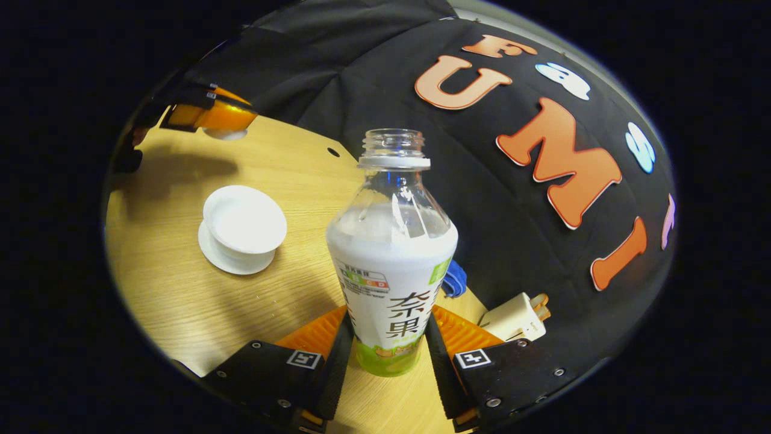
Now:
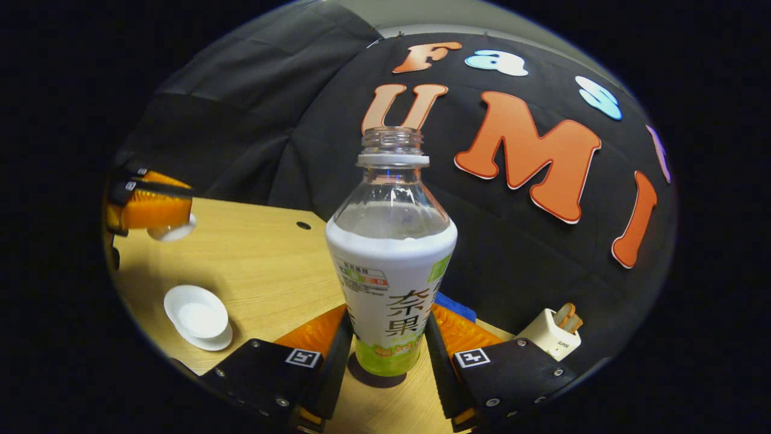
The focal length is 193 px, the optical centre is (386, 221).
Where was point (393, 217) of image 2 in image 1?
moved
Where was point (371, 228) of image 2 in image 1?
moved
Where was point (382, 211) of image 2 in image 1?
moved
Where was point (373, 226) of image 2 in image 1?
moved
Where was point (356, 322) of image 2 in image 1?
on the gripper
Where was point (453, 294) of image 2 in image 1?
hidden
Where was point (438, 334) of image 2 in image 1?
on the gripper
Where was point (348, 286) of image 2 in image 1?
on the gripper
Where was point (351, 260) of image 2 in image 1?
on the gripper
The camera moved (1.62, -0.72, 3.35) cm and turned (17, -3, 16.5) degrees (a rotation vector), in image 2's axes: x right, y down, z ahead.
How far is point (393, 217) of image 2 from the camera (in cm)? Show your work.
Same point in image 1: it moved, so can't triangulate
Depth ≈ 7.3 cm
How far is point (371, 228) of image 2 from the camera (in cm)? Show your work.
Same point in image 1: it moved, so can't triangulate
Depth ≈ 7.1 cm
